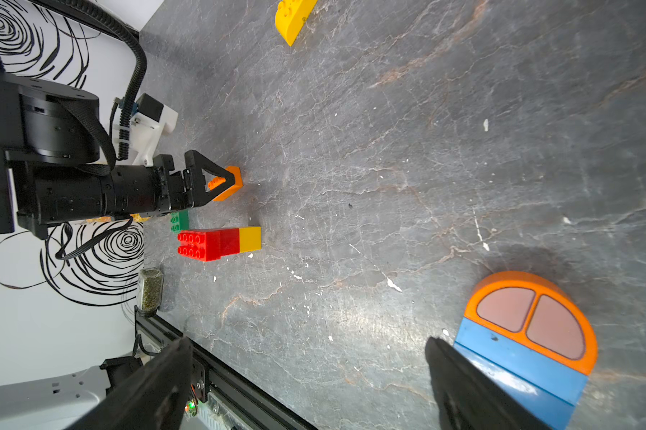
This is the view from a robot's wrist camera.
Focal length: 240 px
Input: Determine the lateral and vertical displacement of the end effector required to align it with the yellow rounded-top lego brick at pixel (296, 15) in the gripper's frame.
Output: Left by 19mm / up by 158mm.
Input: Would the gripper still be short of the yellow rounded-top lego brick at pixel (296, 15) after advancing 480mm in the direction it points? Answer yes or no.
Output: No.
